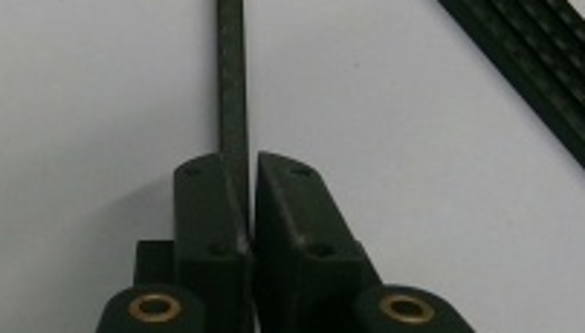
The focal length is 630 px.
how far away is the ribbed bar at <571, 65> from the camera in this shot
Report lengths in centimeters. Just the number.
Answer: 14.7
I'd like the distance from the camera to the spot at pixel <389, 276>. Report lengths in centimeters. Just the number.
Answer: 12.1
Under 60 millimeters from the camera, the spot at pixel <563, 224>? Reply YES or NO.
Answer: NO
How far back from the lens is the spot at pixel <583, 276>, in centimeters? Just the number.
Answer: 13.2
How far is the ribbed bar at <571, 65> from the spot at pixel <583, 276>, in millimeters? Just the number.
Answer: 46
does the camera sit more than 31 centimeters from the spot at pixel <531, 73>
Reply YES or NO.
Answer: NO
